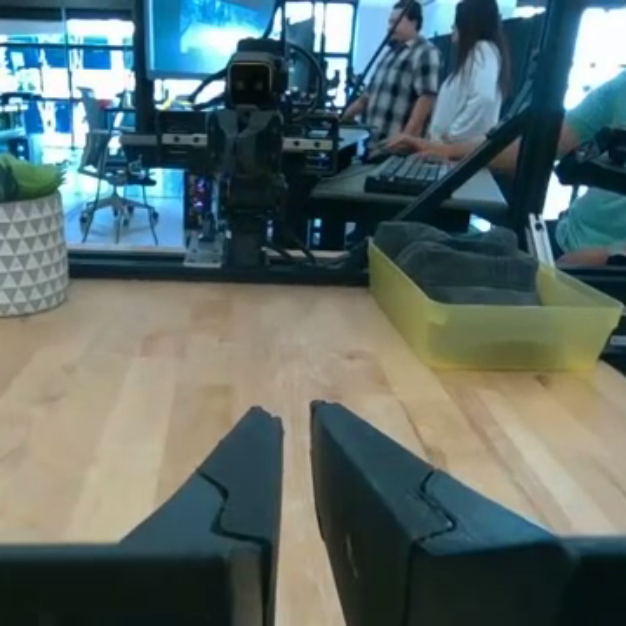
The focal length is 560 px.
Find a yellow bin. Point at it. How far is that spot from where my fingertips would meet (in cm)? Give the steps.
Where the fingertips would meet: at (289, 416), depth ≈ 11.0 cm
Yellow bin: at (463, 336), depth ≈ 51.6 cm
Forward = object depth - fingertip depth = 51.6 - 11.0 = 40.6 cm
Right of the fingertips ≈ 19.7 cm
Down from the fingertips ≈ -0.2 cm
Distance = √(forward² + right² + down²) = √(40.6² + 19.7² + (-0.2)²) = 45.1 cm
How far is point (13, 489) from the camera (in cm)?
35.3
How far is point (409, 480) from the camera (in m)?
0.070
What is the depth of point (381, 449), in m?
0.081
